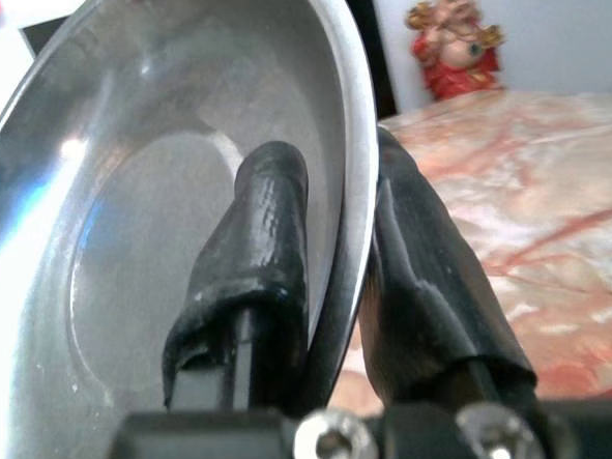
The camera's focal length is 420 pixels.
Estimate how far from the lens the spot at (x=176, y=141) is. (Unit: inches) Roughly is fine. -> About 6in
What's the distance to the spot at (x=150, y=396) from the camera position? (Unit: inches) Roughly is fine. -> About 5in
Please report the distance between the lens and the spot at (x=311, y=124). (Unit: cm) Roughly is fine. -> About 11cm
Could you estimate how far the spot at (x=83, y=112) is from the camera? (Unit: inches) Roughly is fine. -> About 7in
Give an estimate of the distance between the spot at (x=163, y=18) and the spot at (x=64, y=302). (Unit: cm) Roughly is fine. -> About 11cm
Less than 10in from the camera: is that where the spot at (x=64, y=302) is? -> Yes
